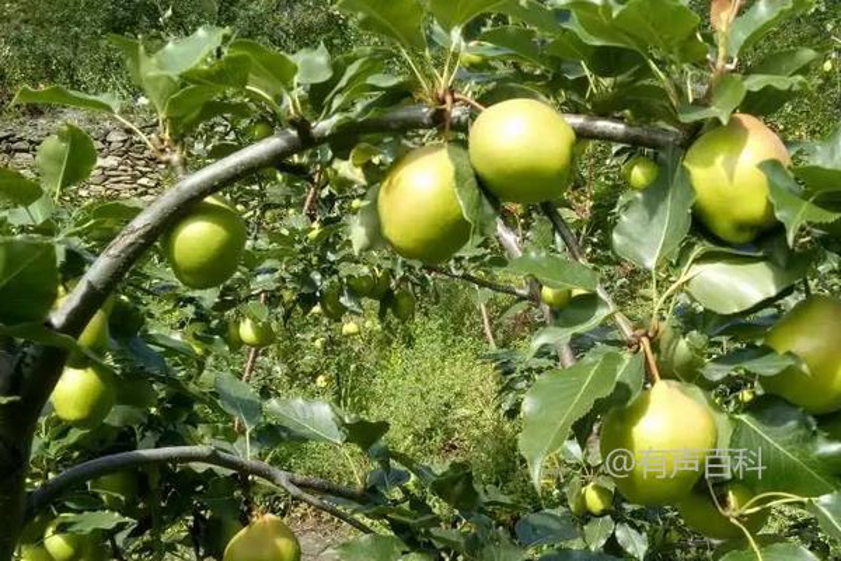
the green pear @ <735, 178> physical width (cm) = 8.4
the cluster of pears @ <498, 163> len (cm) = 13.9
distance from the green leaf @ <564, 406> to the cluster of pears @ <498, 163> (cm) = 16.0
